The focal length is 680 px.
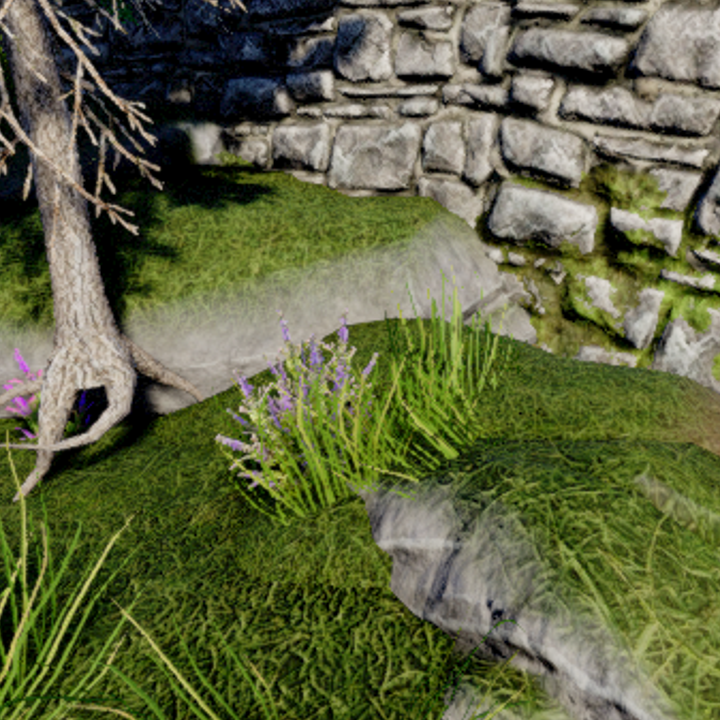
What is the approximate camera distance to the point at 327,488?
305 cm

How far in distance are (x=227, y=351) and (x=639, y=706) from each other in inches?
140

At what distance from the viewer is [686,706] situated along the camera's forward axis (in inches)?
68.1

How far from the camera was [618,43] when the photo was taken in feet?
14.5

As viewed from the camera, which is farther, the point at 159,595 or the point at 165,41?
the point at 165,41

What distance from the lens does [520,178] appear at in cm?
520

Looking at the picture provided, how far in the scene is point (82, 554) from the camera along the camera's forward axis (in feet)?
11.3

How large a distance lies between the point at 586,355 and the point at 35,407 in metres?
3.78

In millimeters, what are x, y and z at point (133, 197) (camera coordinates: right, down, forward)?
(-1835, -1399, 6023)

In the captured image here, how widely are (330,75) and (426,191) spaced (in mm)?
1486

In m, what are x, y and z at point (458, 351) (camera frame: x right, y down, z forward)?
(0.50, -0.05, 3.38)

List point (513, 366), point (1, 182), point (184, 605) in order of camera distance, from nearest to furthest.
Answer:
point (184, 605) → point (513, 366) → point (1, 182)

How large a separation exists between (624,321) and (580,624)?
347 cm

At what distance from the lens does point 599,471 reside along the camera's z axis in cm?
233

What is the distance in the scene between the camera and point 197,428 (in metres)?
4.57

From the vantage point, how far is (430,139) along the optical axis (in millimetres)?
5625

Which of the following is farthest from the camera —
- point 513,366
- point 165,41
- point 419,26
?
point 165,41

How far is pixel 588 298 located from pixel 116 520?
3.39m

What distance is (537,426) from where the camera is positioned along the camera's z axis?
2990 mm

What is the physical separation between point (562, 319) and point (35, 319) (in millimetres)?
3726

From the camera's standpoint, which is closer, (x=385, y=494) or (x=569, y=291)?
(x=385, y=494)

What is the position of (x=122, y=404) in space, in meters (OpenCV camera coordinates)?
(-1.26, 0.21, 4.17)

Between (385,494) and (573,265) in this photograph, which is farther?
(573,265)
